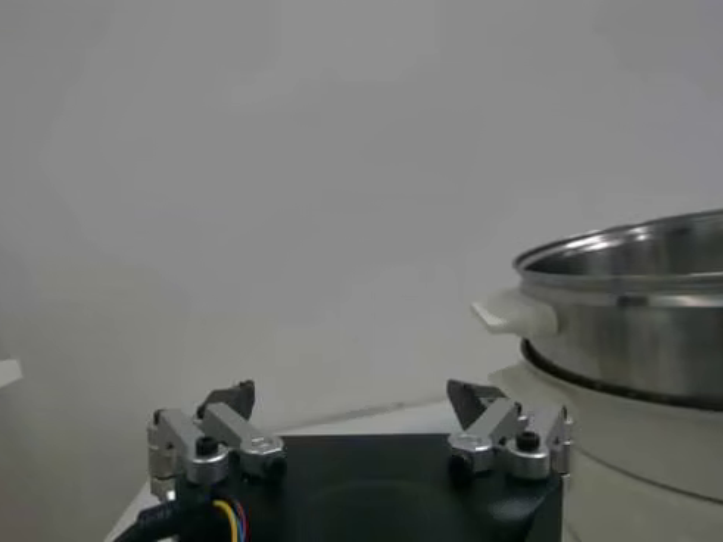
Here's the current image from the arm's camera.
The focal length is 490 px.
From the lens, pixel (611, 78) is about 67.3 centimetres away.
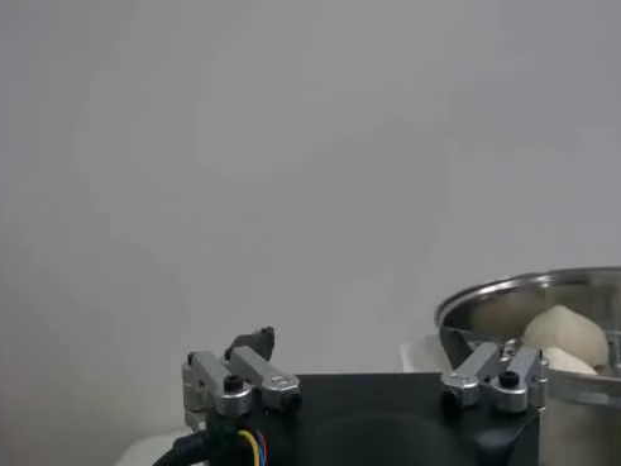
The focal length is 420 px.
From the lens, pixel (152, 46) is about 64.2 centimetres away.
